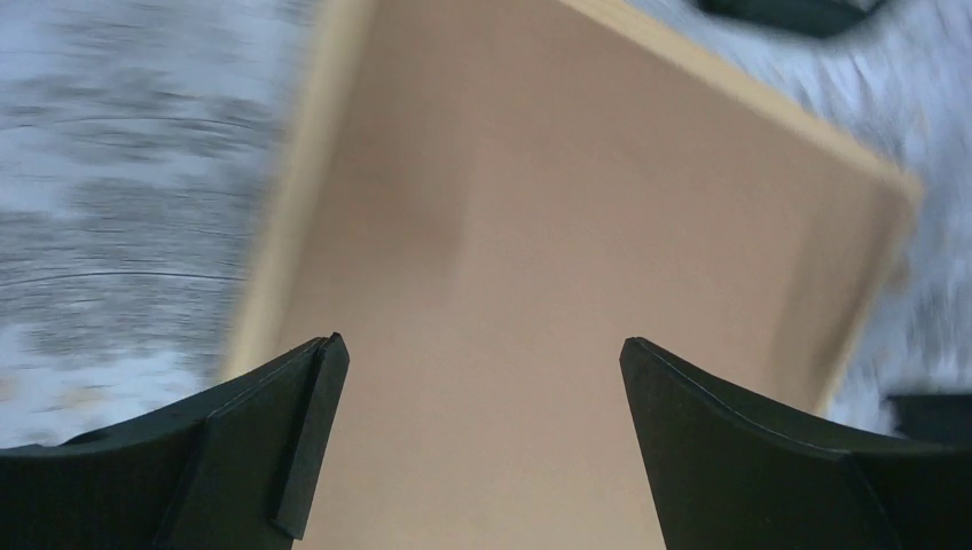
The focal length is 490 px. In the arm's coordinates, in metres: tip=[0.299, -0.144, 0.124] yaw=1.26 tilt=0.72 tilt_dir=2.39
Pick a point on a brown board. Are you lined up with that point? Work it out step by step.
Brown board: at (585, 195)
Going straight down, the gripper lands at: (406, 268)
Gap right in the image ≈ 0.100 m
Gap up in the image ≈ 0.034 m
Image right, in the arm's axes = (cos(yaw), sin(yaw)) = (cos(1.26), sin(1.26)) = (0.306, 0.952)
Image up, in the arm's axes = (-sin(yaw), cos(yaw)) = (-0.952, 0.306)
Move = gap right × image right + gap up × image up = 0.100 × (0.306, 0.952) + 0.034 × (-0.952, 0.306) = (-0.002, 0.106) m
Target = tip + move = (0.299, -0.144) + (-0.002, 0.106) = (0.297, -0.038) m
Distance to move = √((-0.002)² + 0.106²) = 0.106 m
Lined up (within 0.02 m)? 0.106 ≥ 0.02, so no
